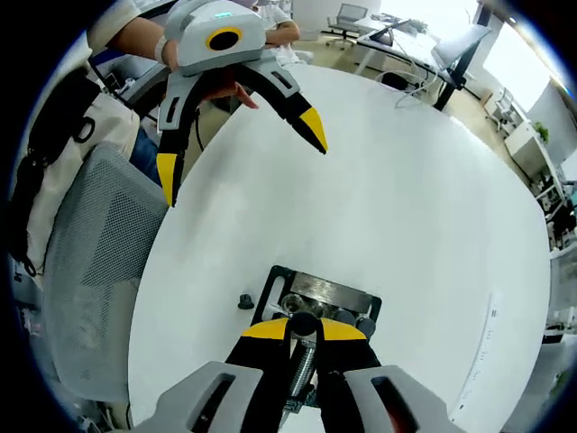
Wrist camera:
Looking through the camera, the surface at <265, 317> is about 19.8 cm away.
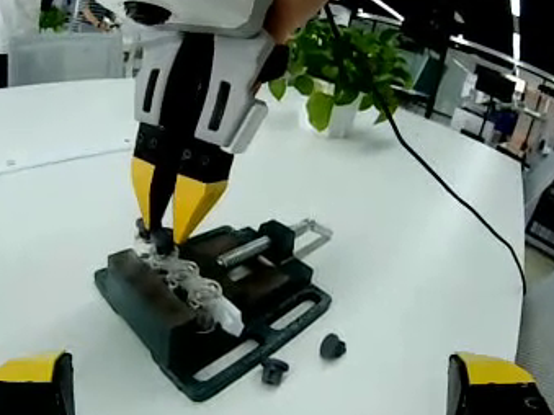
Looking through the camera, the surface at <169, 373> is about 19.0 cm away.
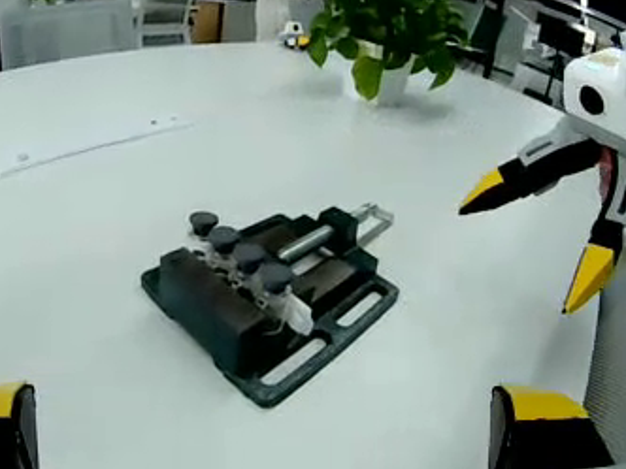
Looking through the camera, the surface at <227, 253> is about 23.3 cm away.
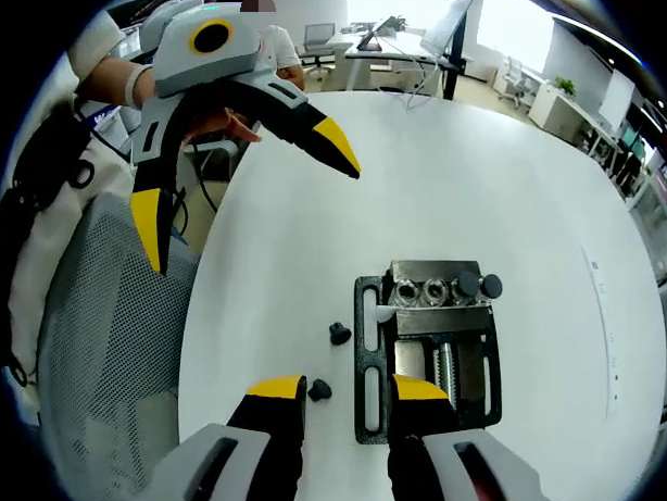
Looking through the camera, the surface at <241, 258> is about 24.1 cm away.
